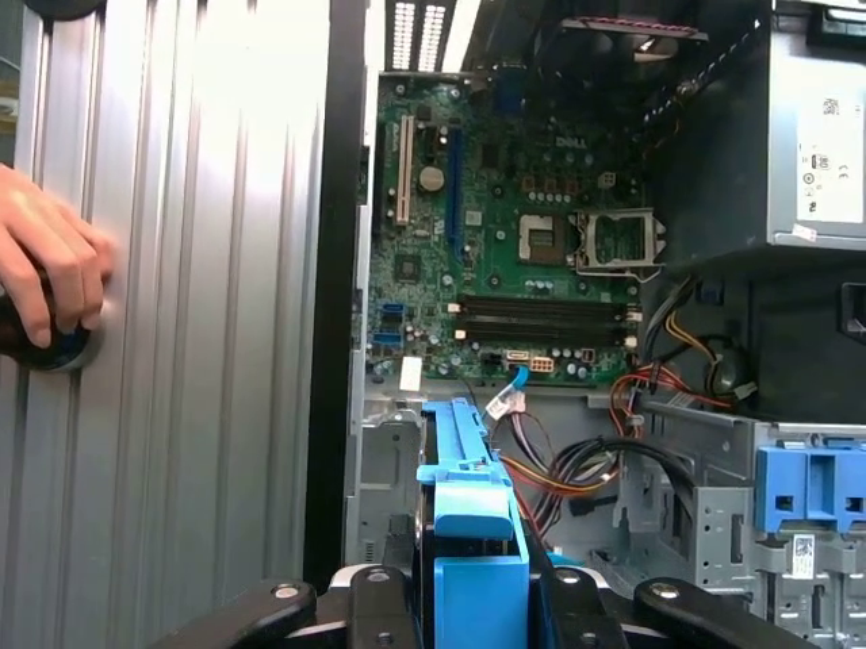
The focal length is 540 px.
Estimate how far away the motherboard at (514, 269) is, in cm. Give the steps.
Real span ≈ 22.4 cm
Endpoints: (508, 376), (523, 110)
Span in the image = √((523 - 508)² + (376 - 110)²) = 266 px
Distance = focal length · real span / span in the image = 540 · 22.4 / 266 = 45.5 cm
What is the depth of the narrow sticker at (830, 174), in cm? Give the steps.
Real span ≈ 7.7 cm
Endpoints: (830, 96), (830, 222)
Span in the image = 222 - 96 = 126 px
Distance = focal length · real span / span in the image = 540 · 7.7 / 126 = 33.0 cm
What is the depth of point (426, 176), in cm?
43.4
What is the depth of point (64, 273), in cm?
36.8
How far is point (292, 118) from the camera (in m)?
0.450
